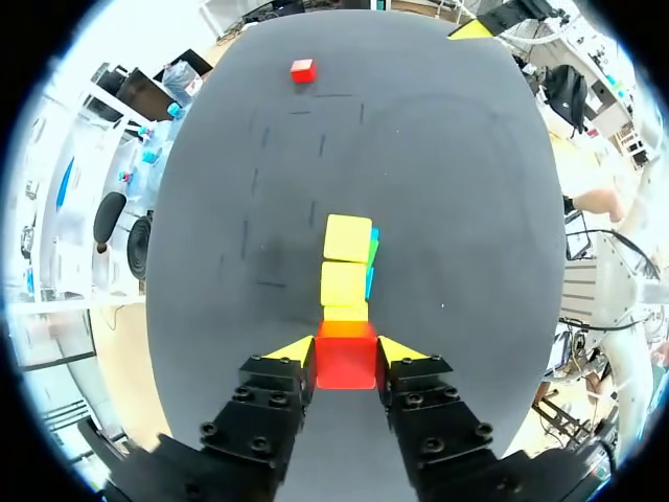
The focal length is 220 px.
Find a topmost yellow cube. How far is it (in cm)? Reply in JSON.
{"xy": [347, 232], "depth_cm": 15.3}
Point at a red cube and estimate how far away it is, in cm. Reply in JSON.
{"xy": [303, 70], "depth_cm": 23.4}
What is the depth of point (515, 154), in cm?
22.9
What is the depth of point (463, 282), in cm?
22.6
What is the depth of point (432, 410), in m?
0.05
